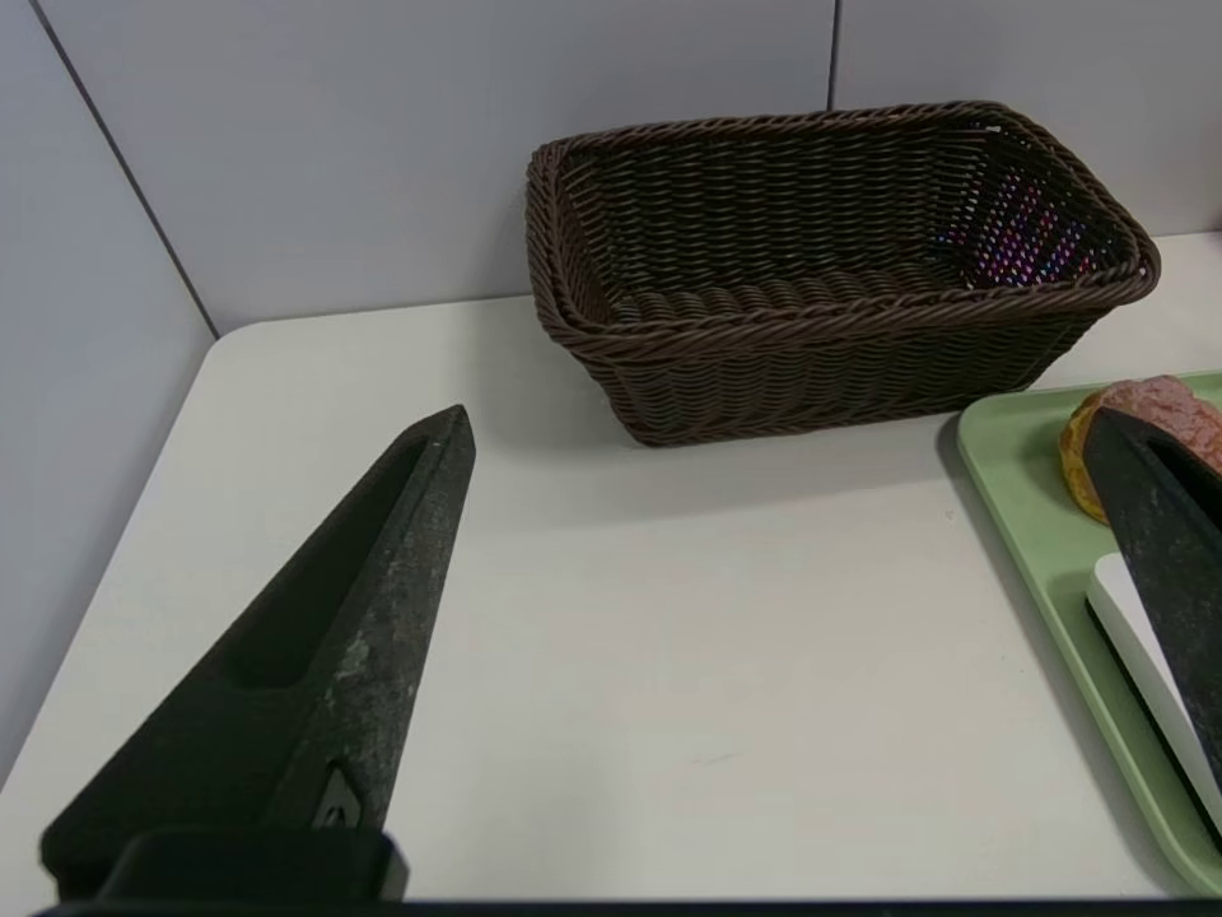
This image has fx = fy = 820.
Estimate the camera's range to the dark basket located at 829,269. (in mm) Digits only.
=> 537
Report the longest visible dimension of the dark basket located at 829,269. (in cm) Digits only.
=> 29.3
